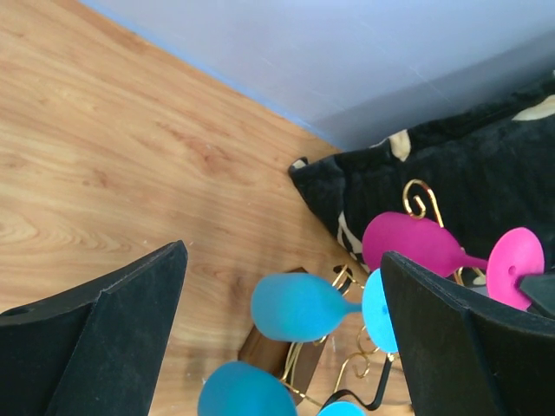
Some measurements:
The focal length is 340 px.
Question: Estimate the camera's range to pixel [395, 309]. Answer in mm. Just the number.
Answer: 128

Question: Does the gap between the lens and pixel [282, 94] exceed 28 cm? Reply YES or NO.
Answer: YES

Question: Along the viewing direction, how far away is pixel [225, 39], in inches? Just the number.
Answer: 20

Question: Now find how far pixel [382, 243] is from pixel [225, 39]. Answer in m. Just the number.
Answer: 0.39

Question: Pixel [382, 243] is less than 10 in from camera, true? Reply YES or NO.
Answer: NO

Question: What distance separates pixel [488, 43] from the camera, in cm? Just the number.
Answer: 50

